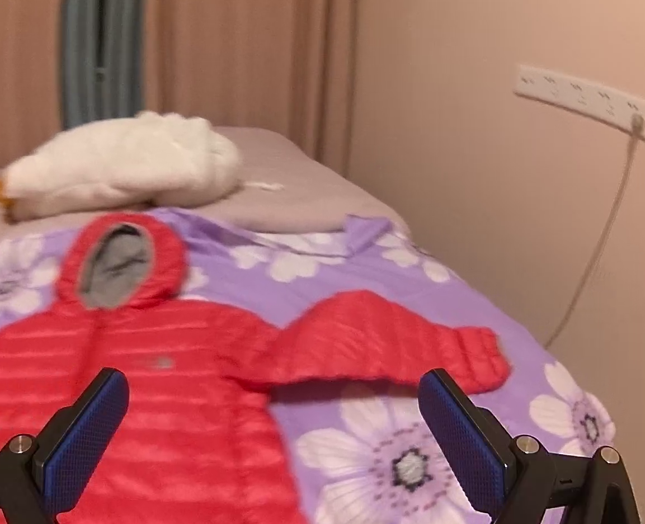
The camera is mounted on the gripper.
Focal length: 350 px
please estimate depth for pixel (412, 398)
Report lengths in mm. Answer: I'd estimate 396 millimetres.
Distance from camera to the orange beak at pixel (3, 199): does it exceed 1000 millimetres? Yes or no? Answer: no
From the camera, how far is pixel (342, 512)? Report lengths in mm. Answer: Maybe 262 millimetres.
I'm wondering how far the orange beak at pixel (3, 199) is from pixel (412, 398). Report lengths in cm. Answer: Looks like 90.7 centimetres.
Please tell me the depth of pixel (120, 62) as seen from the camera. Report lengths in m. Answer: 0.998 metres or so.
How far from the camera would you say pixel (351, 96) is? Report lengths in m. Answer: Looks like 1.542 metres.
